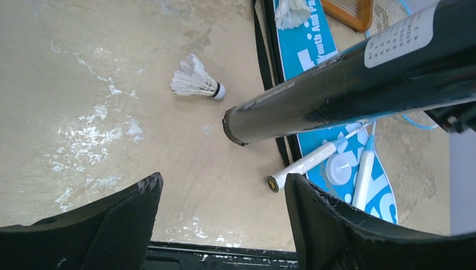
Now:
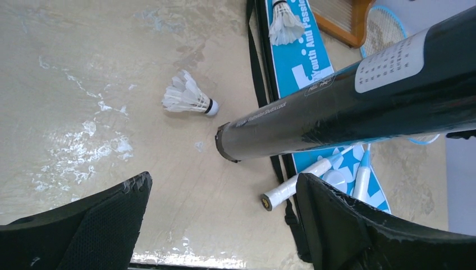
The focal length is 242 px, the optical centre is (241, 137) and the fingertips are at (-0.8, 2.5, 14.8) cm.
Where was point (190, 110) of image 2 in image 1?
[198, 94]
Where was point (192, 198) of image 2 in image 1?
[201, 180]
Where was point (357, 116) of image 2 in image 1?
[365, 91]
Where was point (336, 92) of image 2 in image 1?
[345, 68]
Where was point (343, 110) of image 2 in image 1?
[352, 85]
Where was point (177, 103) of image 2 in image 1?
[185, 87]
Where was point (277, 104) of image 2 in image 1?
[286, 85]
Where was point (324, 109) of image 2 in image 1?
[333, 86]
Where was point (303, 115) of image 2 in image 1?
[312, 93]
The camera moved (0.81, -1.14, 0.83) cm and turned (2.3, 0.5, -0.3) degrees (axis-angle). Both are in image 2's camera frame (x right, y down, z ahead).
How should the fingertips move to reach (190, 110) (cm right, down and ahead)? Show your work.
Same point in image 1: (198, 94)
Lens distortion: small
Without the rotation = (198, 94) rotated by (-2.3, -0.5, 0.3) degrees = (196, 104)
Parallax in x = 196 - 190 = 6 px, too small to triangulate
Depth: about 36.9 cm
Right of the camera = (x - centre x) * depth / focal length = (190 - 241) * 36.9 / 242 = -7.8 cm
Down from the camera = (y - centre y) * depth / focal length = (110 - 137) * 36.9 / 242 = -4.1 cm
Offset = (right, down, depth) - fingertips = (-7.8, -4.1, 36.9) - (-0.8, 2.5, 14.8) = (-7.0, -6.6, 22.1) cm
Is that point where the fingertips would close? no
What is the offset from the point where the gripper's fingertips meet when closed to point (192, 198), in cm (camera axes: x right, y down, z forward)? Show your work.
Same point in image 1: (201, 180)
Lens distortion: small
Without the rotation = (201, 180) rotated by (-2.3, -0.5, 0.3) degrees = (198, 190)
Parallax in y = 190 - 198 = -8 px, too small to triangulate
Depth: about 37.5 cm
Right of the camera = (x - centre x) * depth / focal length = (192 - 241) * 37.5 / 242 = -7.6 cm
Down from the camera = (y - centre y) * depth / focal length = (198 - 137) * 37.5 / 242 = 9.5 cm
Offset = (right, down, depth) - fingertips = (-7.6, 9.5, 37.5) - (-0.8, 2.5, 14.8) = (-6.8, 7.0, 22.7) cm
Is that point where the fingertips would close? no
